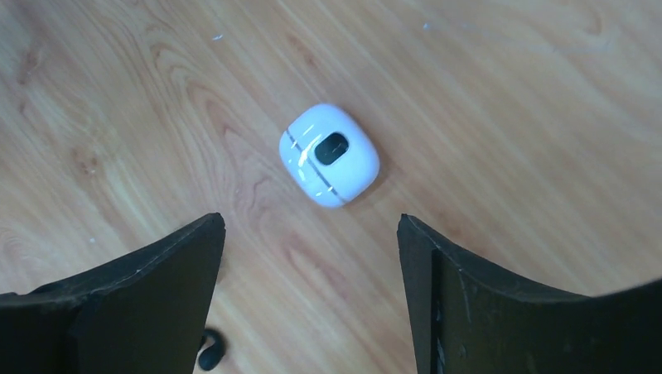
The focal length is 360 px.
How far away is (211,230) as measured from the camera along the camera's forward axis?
131mm

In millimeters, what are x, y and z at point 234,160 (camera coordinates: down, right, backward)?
(-17, -61, -224)

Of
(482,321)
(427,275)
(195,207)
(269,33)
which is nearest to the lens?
(482,321)

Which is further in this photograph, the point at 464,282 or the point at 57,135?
the point at 57,135

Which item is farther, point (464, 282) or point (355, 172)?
point (355, 172)

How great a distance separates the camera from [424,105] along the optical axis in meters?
0.195

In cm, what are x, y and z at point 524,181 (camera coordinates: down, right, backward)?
(-0.3, 10.1, -18.7)

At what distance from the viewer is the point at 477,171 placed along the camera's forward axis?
19.2 cm

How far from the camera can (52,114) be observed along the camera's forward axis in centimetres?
25.6

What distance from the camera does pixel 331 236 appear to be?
214mm

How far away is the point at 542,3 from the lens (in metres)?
0.177

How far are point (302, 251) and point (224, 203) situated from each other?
60mm

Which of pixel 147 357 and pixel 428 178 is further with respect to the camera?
pixel 428 178

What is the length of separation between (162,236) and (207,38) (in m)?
0.136

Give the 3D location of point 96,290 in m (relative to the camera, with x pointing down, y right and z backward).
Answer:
(0.021, -0.047, -0.070)

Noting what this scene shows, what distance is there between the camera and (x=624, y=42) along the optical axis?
171mm

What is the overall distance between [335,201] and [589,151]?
5.09 inches

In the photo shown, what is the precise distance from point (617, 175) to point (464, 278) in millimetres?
149

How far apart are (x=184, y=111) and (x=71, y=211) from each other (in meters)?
0.124

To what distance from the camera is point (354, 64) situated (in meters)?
0.202

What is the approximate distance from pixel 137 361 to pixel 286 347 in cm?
16.2

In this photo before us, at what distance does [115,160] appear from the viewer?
0.808 feet

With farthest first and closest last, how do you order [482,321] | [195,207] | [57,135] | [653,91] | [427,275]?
1. [57,135]
2. [195,207]
3. [653,91]
4. [427,275]
5. [482,321]
